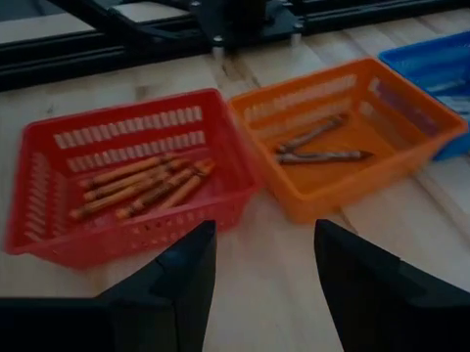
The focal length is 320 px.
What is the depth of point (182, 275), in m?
0.07
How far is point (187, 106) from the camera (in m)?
0.27
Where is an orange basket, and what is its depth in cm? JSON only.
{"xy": [399, 126], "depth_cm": 27.9}
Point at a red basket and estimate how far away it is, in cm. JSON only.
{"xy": [81, 145], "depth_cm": 25.6}
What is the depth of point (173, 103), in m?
0.26
